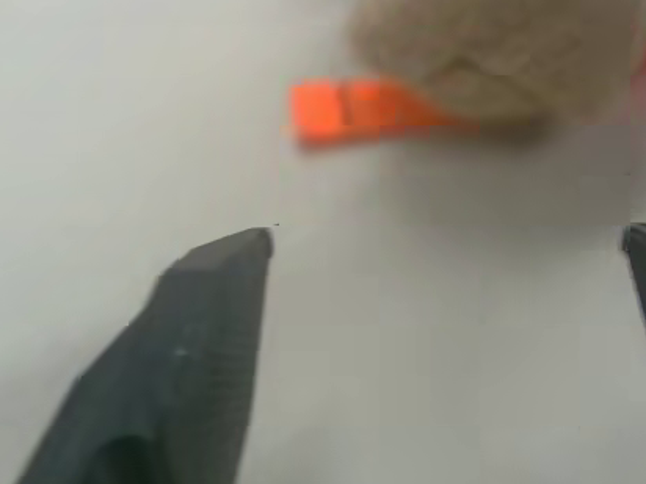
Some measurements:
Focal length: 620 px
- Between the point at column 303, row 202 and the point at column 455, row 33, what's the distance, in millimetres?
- 70 mm
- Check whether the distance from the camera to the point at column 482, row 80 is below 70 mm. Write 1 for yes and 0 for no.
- 0
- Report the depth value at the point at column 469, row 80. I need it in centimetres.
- 13.4 cm
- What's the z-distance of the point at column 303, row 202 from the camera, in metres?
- 0.178 m
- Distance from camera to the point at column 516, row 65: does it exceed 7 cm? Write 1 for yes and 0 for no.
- 1
